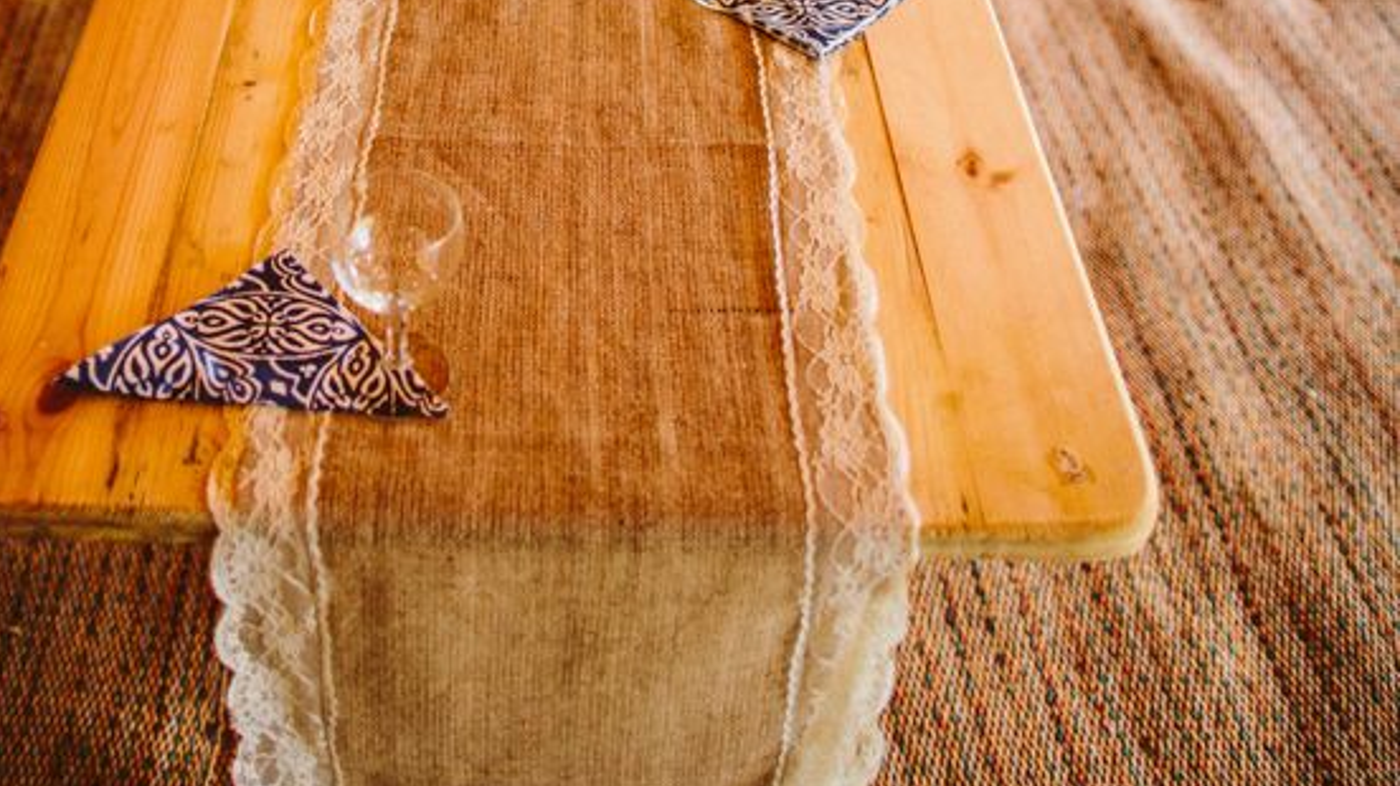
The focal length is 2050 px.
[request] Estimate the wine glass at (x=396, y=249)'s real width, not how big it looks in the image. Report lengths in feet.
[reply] 0.3 feet
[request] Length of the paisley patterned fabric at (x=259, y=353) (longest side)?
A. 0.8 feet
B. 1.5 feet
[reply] A
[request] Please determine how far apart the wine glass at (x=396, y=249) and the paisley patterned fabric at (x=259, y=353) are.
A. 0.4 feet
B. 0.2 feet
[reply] A
